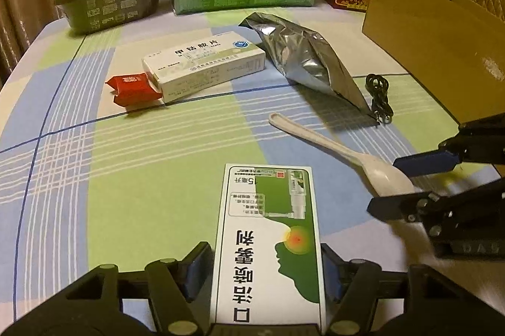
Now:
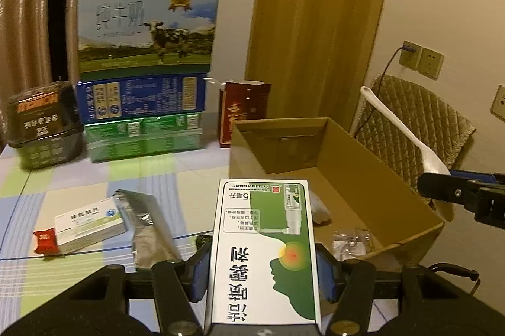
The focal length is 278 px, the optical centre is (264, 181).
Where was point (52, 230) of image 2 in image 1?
[141, 73]
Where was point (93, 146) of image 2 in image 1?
out of view
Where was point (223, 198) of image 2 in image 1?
moved
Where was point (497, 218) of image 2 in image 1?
on the gripper
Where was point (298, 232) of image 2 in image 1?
moved
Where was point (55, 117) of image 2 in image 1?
out of view
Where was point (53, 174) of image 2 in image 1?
[122, 31]
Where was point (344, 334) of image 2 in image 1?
on the gripper
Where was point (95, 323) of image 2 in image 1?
on the gripper
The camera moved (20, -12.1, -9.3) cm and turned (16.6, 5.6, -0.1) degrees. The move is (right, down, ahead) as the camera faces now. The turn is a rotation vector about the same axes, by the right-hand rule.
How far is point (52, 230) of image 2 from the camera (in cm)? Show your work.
In image 1: (141, 73)
Lens distortion: too large to triangulate
Depth ≈ 36.1 cm
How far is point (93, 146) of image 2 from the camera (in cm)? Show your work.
In image 1: out of view, so can't triangulate
Depth ≈ 51.4 cm
